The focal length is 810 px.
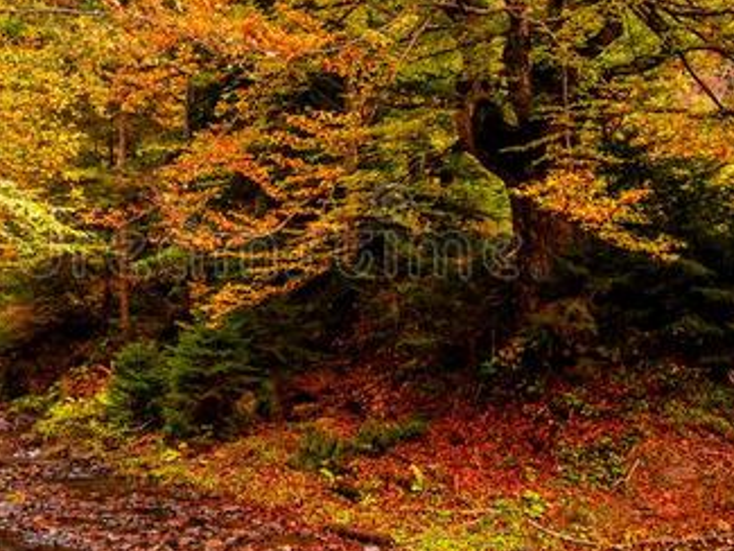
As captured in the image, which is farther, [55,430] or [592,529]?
[55,430]

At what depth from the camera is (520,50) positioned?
1174 centimetres

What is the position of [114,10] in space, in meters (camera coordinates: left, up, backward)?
(2.69, 2.82, -8.28)

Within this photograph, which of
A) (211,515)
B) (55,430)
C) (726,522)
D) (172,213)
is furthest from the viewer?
(55,430)

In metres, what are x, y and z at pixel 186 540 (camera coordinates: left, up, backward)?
(2.28, -3.33, -10.12)

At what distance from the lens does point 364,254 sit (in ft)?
53.8

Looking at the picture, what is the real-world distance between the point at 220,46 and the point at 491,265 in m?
6.18

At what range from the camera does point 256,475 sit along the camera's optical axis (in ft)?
42.4

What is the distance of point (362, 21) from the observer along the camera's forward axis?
11.6 m

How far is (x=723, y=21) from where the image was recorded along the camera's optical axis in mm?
10203

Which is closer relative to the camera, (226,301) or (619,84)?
(619,84)

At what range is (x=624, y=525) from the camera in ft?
32.5

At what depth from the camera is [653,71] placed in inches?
453

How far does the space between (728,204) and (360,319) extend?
7.17 m

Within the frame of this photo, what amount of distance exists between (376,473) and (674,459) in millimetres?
3989

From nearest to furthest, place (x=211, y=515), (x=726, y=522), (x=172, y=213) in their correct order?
(x=726, y=522), (x=211, y=515), (x=172, y=213)

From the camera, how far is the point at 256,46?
9275 millimetres

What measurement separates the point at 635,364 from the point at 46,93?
33.1 feet

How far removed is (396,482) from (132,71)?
306 inches

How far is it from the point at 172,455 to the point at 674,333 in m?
8.58

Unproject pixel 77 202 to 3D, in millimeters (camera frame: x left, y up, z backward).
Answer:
(6372, 1615, -17239)

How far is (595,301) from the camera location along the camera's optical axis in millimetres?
13039

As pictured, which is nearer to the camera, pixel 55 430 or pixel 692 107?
pixel 692 107
